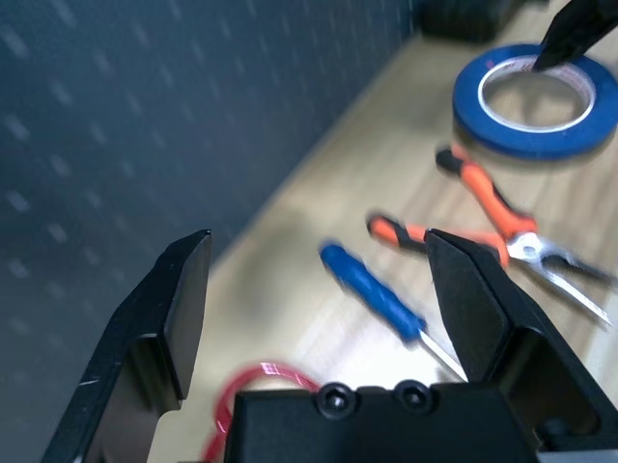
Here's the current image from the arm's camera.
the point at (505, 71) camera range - 14.1 inches
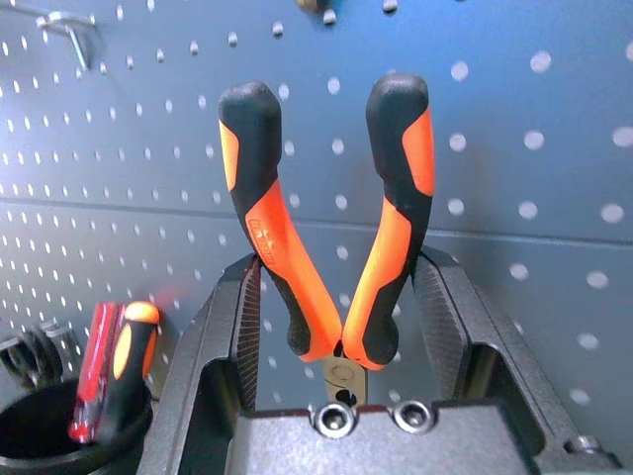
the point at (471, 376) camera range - 3.9 inches
